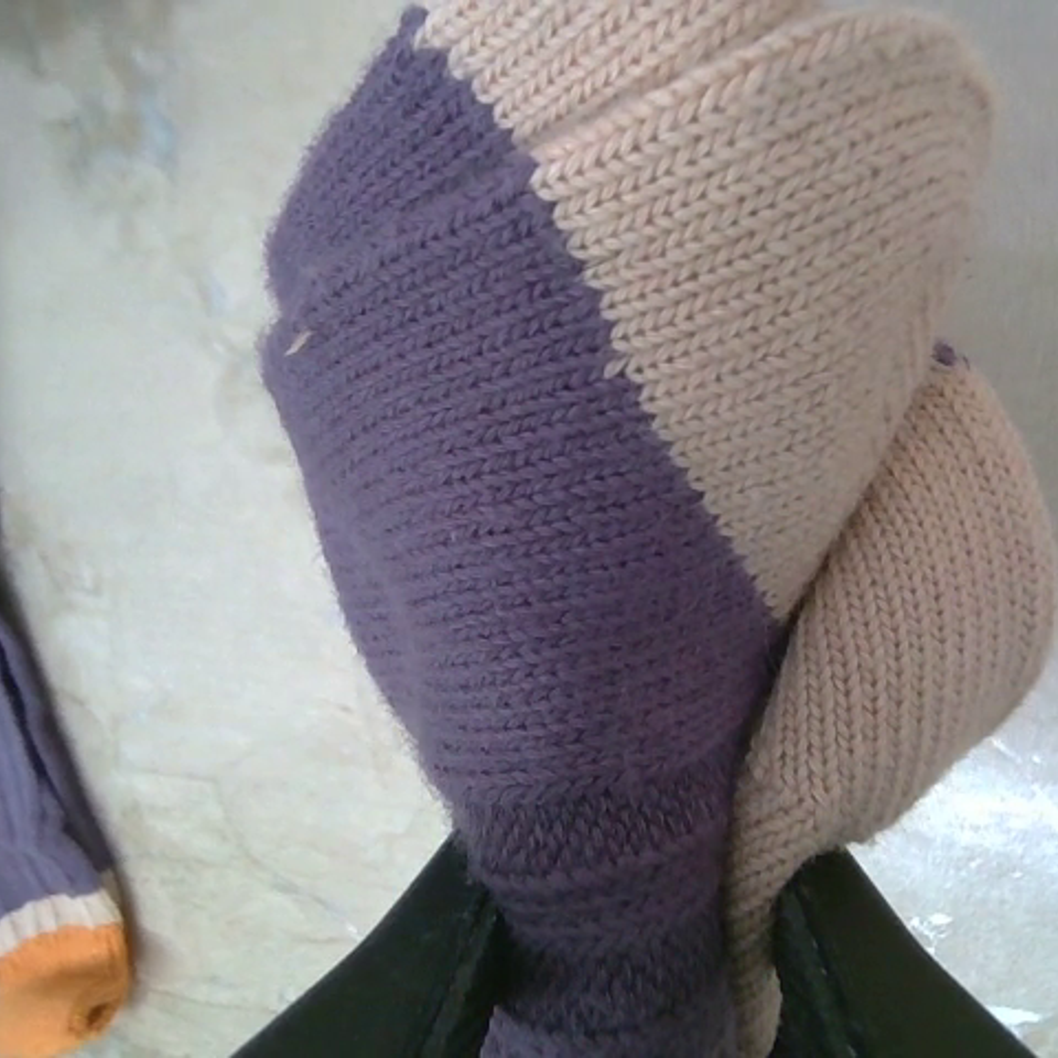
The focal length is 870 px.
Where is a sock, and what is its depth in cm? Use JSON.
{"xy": [598, 342], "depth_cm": 5.6}
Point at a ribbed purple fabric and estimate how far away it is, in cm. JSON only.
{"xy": [563, 629], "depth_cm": 6.1}
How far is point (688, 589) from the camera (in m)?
0.06
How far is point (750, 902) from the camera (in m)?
0.07
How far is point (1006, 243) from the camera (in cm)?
13.6
